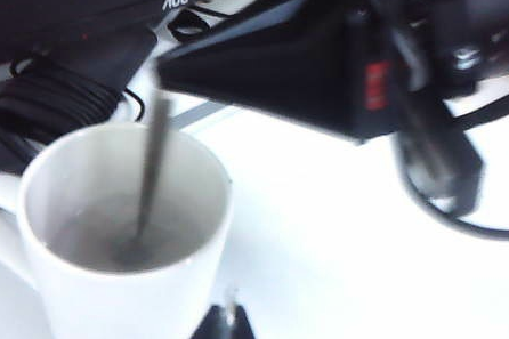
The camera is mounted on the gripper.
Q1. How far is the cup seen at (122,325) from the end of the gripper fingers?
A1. 0.127 meters

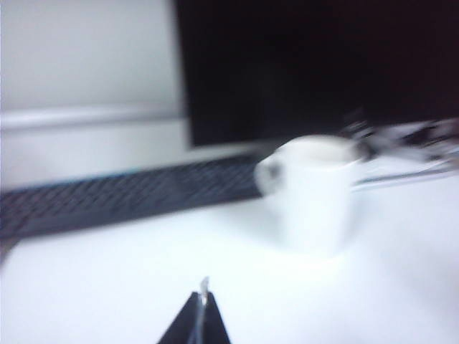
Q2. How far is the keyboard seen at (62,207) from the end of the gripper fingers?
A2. 0.391 meters

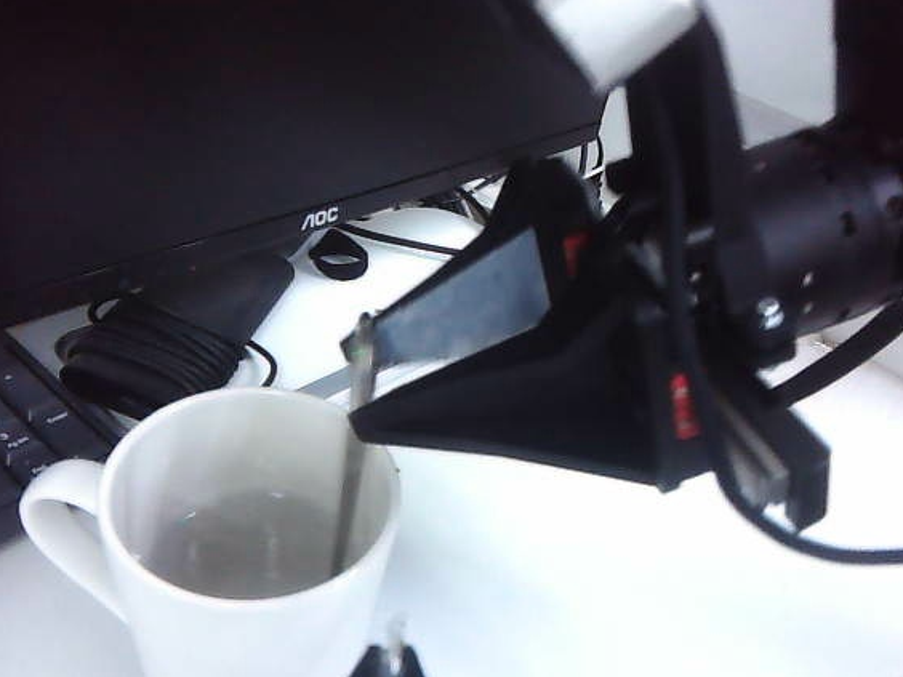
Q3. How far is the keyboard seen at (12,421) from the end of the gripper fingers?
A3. 0.295 meters

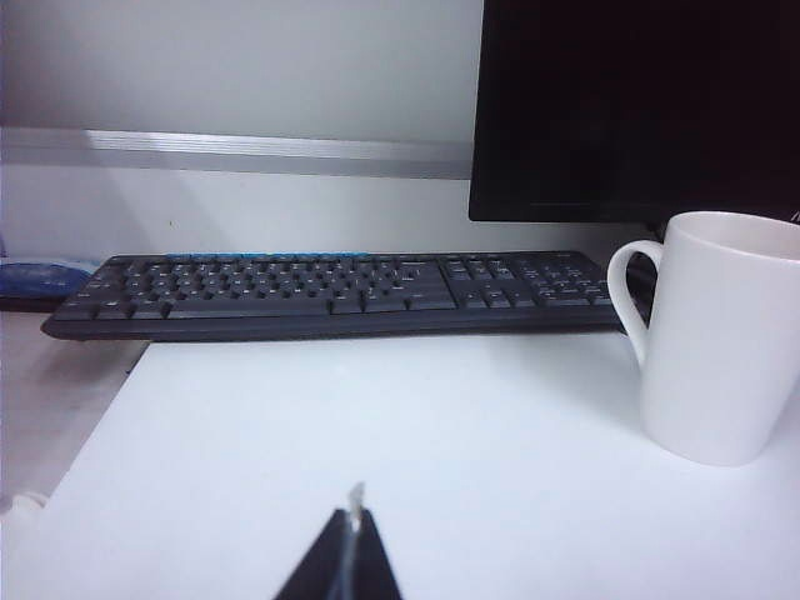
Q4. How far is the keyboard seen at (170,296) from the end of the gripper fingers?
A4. 0.362 meters

